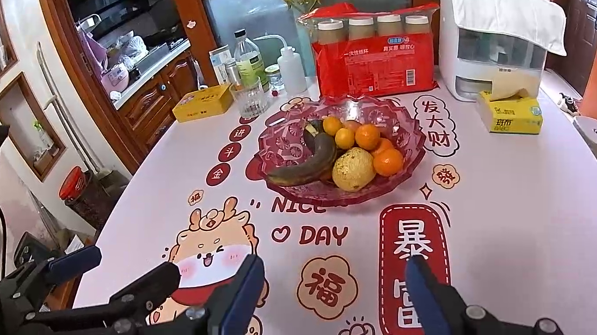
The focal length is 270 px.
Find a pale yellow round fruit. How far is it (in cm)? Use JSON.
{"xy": [354, 170], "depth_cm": 38.7}
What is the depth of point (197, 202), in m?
0.472
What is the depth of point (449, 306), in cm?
8.1
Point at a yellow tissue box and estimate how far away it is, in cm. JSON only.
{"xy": [517, 113], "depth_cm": 44.3}
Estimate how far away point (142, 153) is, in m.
1.226
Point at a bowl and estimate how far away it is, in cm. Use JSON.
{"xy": [281, 145], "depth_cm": 47.3}
